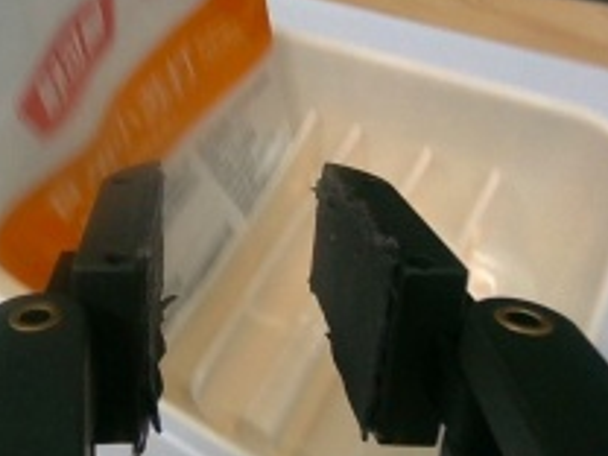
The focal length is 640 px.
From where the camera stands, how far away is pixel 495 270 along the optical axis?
10.86 inches

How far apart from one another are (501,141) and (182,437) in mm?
168

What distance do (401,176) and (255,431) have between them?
12.0 cm

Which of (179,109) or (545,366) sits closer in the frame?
(545,366)

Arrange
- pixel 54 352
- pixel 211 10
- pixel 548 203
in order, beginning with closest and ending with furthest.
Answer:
pixel 54 352
pixel 211 10
pixel 548 203

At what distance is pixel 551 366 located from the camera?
0.068 m

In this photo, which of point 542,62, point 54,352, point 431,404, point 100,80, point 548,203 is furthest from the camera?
point 542,62

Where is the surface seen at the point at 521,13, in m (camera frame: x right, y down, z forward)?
(0.134, -0.136, 0.426)

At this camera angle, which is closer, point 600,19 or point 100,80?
point 100,80

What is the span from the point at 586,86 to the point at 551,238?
0.143 m

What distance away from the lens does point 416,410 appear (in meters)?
0.083

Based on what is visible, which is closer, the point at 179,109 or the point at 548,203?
the point at 179,109

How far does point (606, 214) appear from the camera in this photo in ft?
0.765

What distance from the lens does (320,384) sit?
0.268 meters

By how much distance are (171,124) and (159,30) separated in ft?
0.108

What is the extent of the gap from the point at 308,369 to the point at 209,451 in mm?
52

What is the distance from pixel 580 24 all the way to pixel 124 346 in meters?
0.414

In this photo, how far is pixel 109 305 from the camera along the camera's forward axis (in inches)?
2.82

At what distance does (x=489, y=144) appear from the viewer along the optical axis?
0.251 m

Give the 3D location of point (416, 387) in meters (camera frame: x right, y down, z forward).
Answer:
(0.013, 0.019, 0.082)

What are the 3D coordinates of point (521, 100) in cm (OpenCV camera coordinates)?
(7.3, -4.4, 23.3)

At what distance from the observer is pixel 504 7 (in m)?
0.430

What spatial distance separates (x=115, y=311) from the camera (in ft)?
0.236
